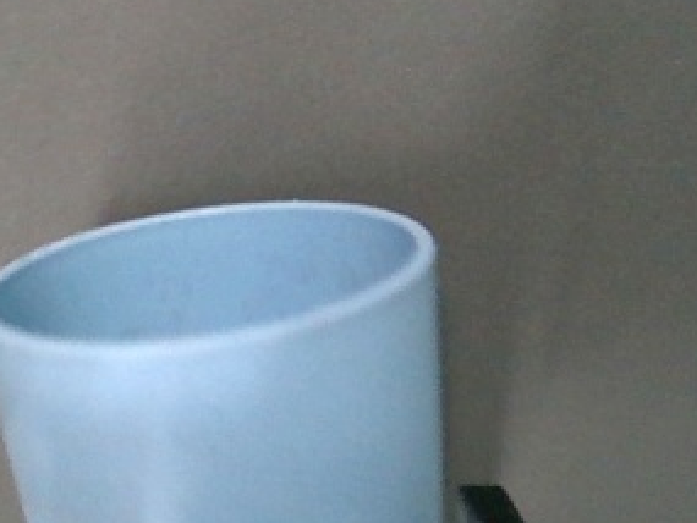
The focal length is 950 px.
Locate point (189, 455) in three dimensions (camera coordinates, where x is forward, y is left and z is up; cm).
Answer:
(12.9, 2.2, -2.6)

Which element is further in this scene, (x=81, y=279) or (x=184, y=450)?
(x=81, y=279)

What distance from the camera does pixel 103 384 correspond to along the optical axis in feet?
0.413

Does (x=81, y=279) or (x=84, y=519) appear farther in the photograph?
(x=81, y=279)

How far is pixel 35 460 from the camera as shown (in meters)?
0.138

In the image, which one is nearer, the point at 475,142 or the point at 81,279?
the point at 81,279

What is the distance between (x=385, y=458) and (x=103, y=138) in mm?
93

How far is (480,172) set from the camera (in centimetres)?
20.6

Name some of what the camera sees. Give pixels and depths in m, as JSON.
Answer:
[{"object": "cup", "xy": [216, 450], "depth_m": 0.130}]

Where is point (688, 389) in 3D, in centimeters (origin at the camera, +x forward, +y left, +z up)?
(21.8, -7.2, -2.7)

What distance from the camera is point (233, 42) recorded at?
0.644ft

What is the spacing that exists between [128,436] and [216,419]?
12 mm

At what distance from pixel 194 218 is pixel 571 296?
83mm

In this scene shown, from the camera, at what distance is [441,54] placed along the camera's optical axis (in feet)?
0.658

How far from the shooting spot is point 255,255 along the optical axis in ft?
0.641

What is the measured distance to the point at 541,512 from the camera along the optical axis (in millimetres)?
220

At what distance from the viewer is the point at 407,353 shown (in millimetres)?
158
